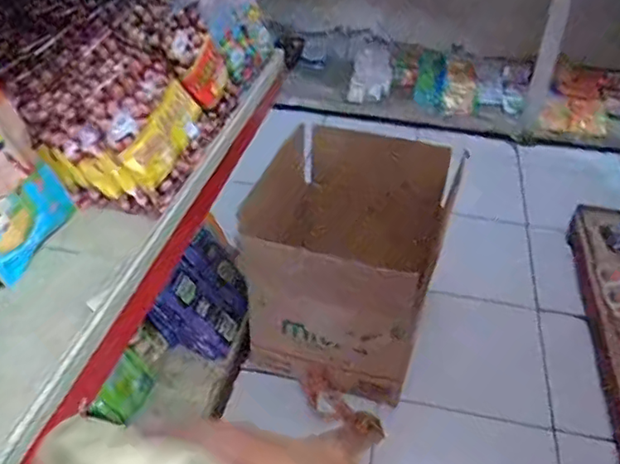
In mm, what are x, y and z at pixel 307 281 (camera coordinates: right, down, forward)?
(-3, 76, 906)

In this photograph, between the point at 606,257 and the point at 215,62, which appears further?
the point at 606,257

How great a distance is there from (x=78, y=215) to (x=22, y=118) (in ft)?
0.351

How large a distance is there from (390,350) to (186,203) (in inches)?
18.57

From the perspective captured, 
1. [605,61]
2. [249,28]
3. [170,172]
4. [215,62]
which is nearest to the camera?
[170,172]

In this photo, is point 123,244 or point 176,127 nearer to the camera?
point 123,244

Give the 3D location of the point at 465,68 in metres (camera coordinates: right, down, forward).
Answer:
(0.514, -0.542, 1.939)

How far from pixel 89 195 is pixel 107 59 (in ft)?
0.534

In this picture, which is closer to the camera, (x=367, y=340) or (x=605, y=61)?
(x=367, y=340)

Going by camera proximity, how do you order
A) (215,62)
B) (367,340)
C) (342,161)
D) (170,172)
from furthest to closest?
(342,161), (367,340), (215,62), (170,172)

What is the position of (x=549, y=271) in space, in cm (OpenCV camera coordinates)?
(53.2, 8.8, 130.2)

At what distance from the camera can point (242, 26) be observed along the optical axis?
84.4cm

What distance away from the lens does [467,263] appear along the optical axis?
1.404 meters

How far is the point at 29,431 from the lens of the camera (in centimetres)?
40.6

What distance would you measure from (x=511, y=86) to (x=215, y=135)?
147.7 centimetres

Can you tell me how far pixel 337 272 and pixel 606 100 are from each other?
51.00 inches

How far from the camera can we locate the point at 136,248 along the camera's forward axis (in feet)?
1.844

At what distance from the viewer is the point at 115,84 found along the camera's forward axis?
0.590 meters

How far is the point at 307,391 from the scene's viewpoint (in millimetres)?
1040

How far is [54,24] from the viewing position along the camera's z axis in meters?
0.694

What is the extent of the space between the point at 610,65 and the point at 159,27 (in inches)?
58.35

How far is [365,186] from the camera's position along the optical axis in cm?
117.3

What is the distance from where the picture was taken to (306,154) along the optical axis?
1.150 m
